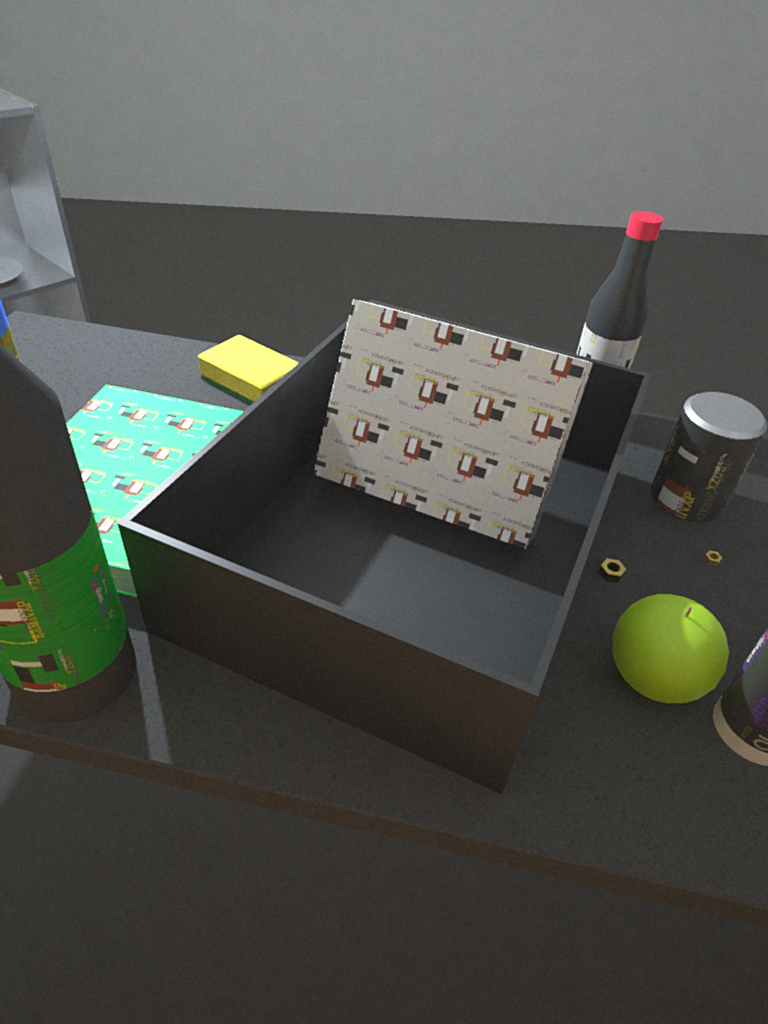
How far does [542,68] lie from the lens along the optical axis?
10.597ft

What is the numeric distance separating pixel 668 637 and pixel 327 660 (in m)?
0.242

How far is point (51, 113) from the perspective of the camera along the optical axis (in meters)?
3.318

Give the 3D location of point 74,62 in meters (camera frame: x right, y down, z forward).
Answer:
(-1.405, -2.041, 3.182)

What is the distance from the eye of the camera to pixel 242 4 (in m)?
3.048

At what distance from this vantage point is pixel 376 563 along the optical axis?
2.062 feet

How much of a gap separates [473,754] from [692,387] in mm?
2422

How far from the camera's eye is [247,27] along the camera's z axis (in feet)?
10.185

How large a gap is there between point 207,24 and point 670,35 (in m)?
2.069

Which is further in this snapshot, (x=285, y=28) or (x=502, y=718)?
(x=285, y=28)

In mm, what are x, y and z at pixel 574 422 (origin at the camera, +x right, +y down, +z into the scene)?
(199, -94, 733)

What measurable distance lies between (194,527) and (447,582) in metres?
0.221

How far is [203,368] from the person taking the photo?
82.5cm

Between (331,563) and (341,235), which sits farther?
(341,235)

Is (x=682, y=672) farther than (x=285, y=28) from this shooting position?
No

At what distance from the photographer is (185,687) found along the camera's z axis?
52.7 cm

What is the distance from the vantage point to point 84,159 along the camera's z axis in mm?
3456
